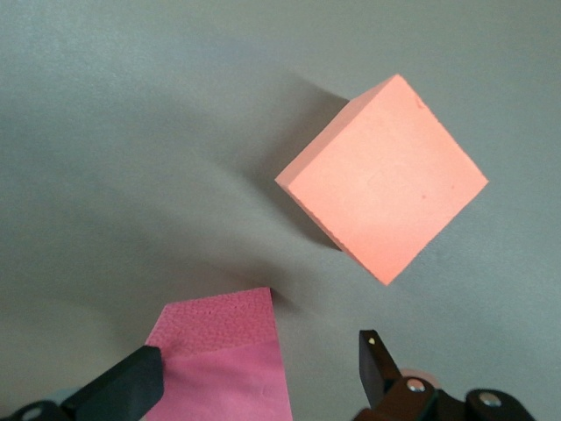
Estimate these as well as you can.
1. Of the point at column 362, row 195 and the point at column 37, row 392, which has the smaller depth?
The point at column 362, row 195
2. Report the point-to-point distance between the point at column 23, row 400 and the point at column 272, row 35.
9.7 inches
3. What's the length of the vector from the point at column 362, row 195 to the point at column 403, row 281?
3.8 inches
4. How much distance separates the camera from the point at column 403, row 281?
8.2 inches
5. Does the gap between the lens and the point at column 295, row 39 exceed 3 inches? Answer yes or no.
Yes
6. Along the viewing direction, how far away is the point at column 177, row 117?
7.1 inches
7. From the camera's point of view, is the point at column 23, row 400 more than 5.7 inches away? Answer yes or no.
Yes
